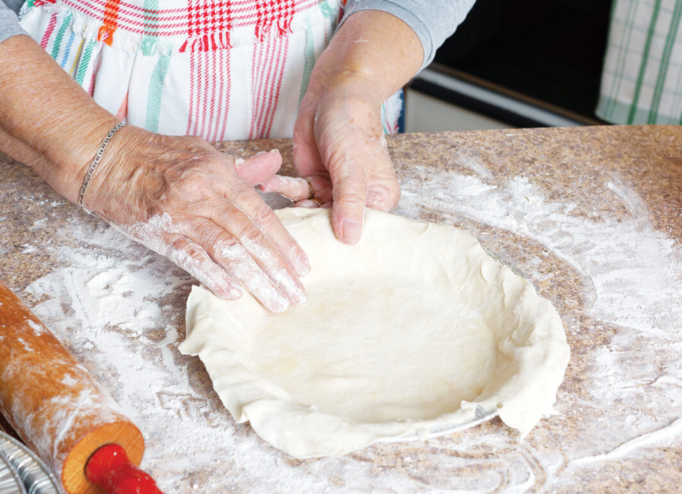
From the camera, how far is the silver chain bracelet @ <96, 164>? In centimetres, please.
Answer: 71.4cm
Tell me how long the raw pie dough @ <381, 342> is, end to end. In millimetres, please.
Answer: 253mm
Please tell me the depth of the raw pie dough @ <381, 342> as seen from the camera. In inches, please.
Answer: 26.5in
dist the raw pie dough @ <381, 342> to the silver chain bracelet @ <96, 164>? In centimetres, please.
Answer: 24.0cm
